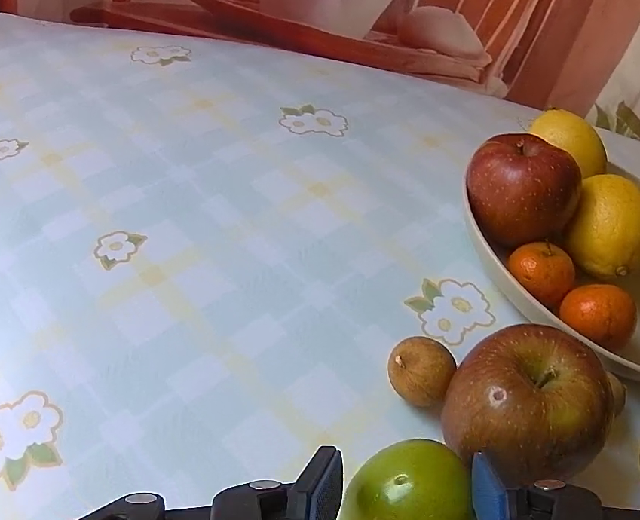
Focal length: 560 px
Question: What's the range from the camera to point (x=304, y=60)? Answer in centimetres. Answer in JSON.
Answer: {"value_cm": 42.8}

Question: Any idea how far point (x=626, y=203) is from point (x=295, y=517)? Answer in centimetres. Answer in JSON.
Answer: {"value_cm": 25.1}

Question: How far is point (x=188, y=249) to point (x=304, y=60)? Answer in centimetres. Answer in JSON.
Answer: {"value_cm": 22.9}

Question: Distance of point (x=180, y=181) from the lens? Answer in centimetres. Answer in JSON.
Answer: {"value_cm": 29.5}

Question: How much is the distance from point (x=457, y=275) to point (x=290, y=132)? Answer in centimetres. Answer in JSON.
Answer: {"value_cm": 14.0}

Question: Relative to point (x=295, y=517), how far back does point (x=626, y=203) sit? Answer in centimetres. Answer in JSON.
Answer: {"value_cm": 16.8}

